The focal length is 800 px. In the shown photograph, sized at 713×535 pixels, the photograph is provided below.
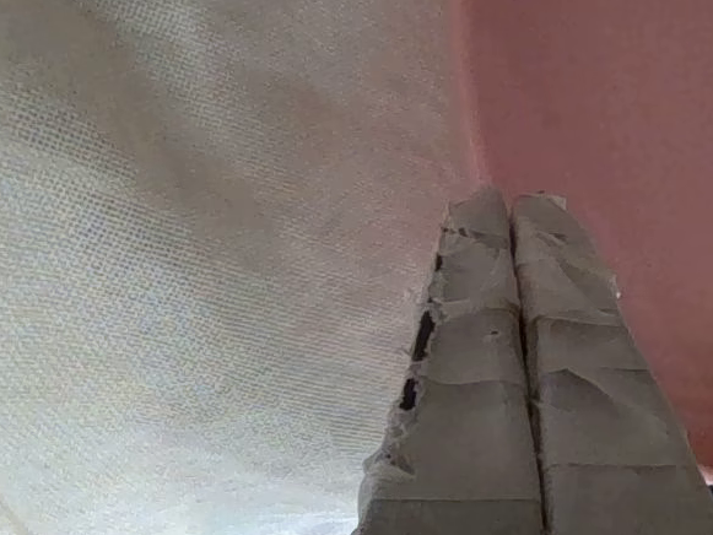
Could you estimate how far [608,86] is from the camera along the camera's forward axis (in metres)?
0.186

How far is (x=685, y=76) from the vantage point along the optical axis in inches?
7.66

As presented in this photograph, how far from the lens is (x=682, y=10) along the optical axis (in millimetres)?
192

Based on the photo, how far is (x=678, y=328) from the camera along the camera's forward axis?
7.65 inches
